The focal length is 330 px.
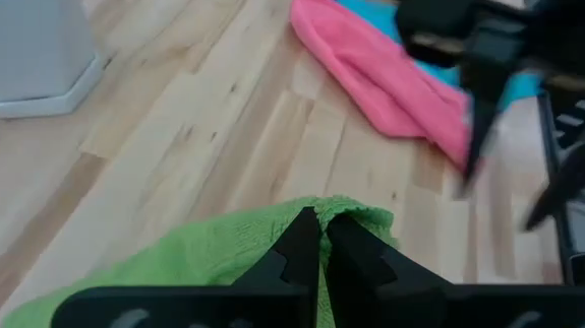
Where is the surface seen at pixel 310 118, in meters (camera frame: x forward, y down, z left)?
(0.412, -0.057, -0.023)

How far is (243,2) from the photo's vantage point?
20.02 inches

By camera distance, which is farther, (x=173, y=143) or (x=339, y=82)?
(x=339, y=82)

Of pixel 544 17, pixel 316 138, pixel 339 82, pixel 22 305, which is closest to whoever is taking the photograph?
pixel 544 17

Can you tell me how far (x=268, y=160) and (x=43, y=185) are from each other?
22.1 cm

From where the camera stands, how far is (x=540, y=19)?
165mm

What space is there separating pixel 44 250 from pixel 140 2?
36.0cm

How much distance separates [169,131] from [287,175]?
0.14 m

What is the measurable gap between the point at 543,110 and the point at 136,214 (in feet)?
1.91

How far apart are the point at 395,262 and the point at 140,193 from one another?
1.010ft

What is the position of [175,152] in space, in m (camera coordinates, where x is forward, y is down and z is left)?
(0.353, -0.012, 0.126)

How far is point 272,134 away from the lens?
38.8cm

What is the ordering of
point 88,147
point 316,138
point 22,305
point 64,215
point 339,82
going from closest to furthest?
point 22,305 → point 64,215 → point 88,147 → point 316,138 → point 339,82

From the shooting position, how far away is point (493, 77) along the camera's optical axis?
0.17 metres

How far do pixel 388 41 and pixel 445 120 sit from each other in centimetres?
15.4

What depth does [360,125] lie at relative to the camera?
1.378 ft

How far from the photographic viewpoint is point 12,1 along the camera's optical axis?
0.806 ft

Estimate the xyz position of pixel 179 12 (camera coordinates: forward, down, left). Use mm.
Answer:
(469, -219, 163)

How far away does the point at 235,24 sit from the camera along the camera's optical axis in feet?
1.57

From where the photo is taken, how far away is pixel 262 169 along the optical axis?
0.36 meters

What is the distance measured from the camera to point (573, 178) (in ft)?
0.53

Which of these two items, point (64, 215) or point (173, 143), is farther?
point (173, 143)

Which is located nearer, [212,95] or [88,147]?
[88,147]
